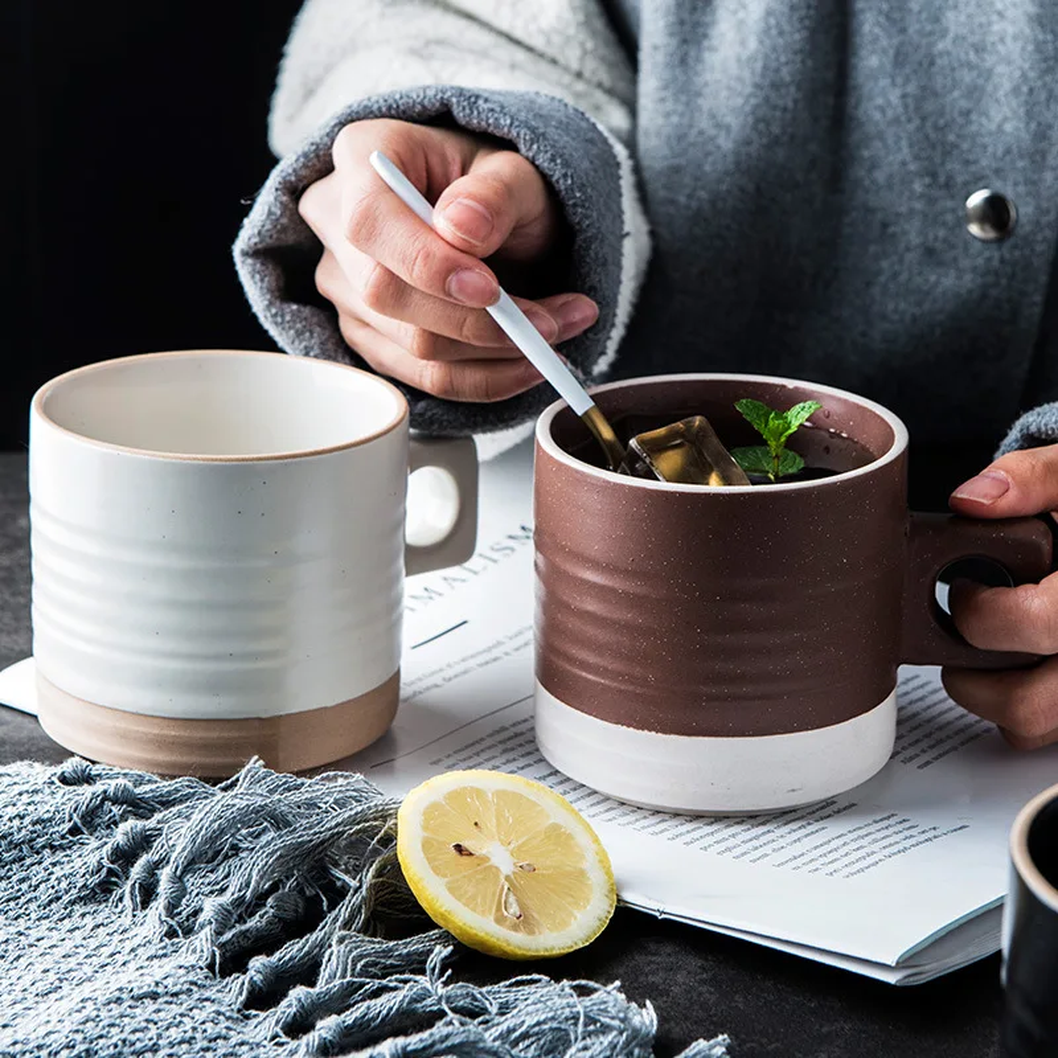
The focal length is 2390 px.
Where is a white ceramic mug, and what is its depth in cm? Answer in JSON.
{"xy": [228, 557], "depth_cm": 56.1}
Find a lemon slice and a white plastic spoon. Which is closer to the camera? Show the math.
Lemon slice: at (505, 864), depth ≈ 52.6 cm
White plastic spoon: at (516, 328), depth ≈ 61.9 cm
Comparison: 52.6 < 61.9
Answer: lemon slice
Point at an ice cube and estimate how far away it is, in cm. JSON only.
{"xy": [683, 455], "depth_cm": 58.0}
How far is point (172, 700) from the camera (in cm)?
57.1
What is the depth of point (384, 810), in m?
0.553
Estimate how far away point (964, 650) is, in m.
0.599
